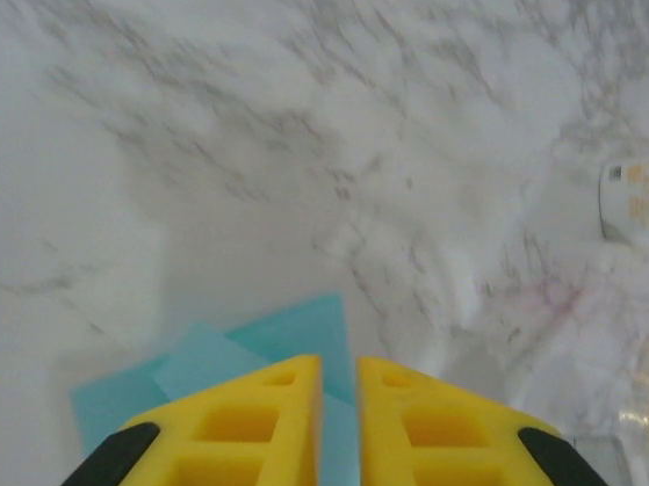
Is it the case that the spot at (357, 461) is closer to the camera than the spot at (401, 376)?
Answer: Nope
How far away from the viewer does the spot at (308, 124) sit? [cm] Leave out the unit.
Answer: 17.0
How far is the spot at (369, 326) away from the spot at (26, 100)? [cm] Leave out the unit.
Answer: 14.4
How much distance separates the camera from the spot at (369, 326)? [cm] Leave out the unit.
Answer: 19.6
